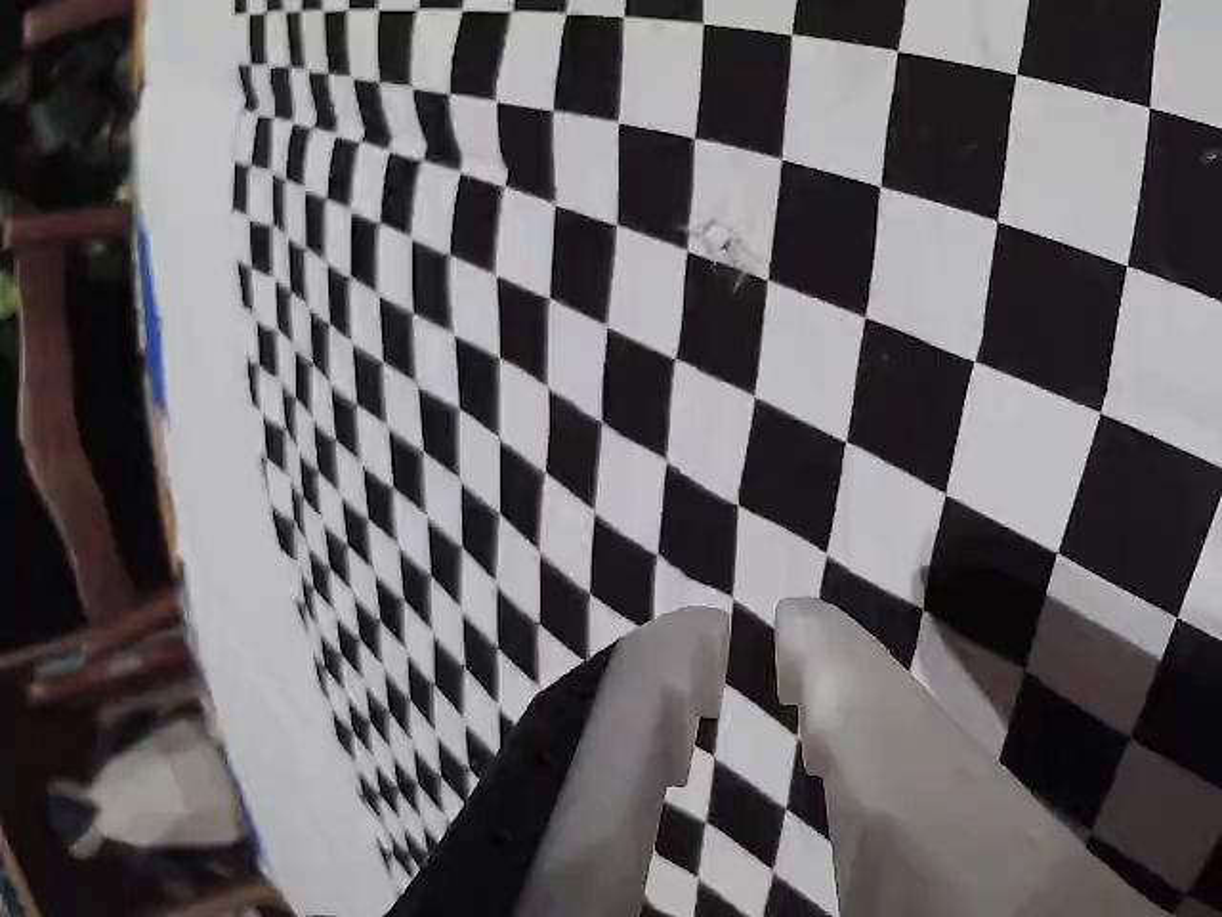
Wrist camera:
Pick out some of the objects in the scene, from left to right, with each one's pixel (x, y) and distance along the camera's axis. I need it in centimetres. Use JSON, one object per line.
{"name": "wooden chair", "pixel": [132, 654], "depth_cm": 110.8}
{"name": "black and white checkered sheet", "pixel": [577, 323], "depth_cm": 20.7}

